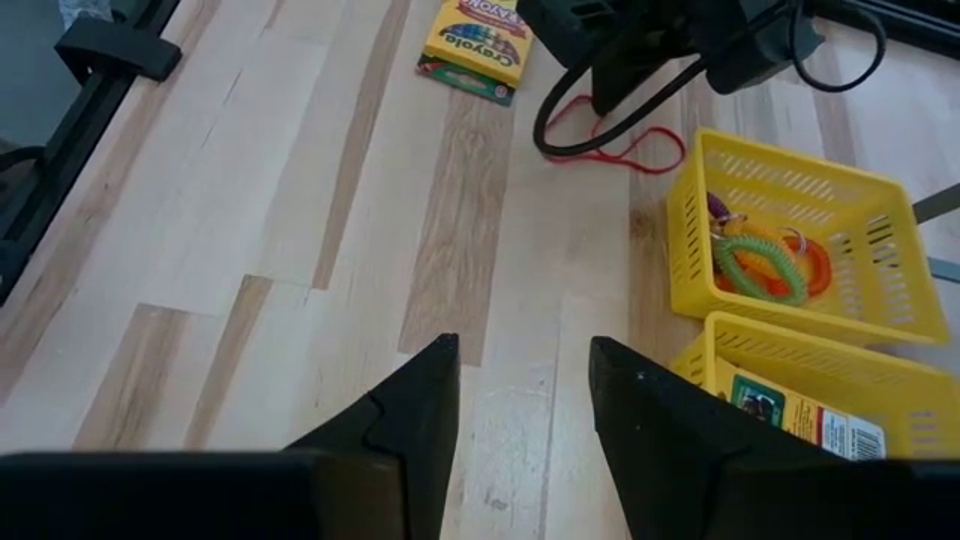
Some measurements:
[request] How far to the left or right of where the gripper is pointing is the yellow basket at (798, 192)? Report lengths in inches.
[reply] Right by 8.0 inches.
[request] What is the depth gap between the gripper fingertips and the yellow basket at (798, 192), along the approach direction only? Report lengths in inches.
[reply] 9.0 inches.
